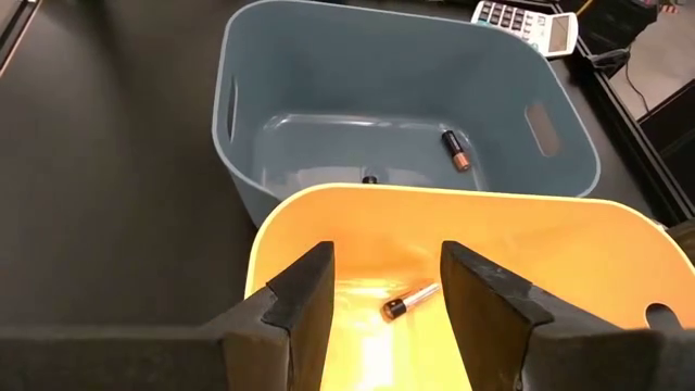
Distance of the blue bin at (250,65) from the gripper fingertips in mm? Just the number.
252
How far sideways must you move the gripper to be aligned with the yellow bin at (315,206) in mm?
left by 30
Tell me how much farther the gripper must advance to line up with the silvery battery at (409,301). In mm, please. Just the number.
145
What's the horizontal offset of the silvery battery at (409,301) from the tool tip in this view in mm?
right by 40
Distance from the jaw tips to the yellow bin at (315,206) along the approach axis in mm? Just the number.
98
Check the wrist cam and decide if the hand goes up or down to aim at the silvery battery at (409,301).
down
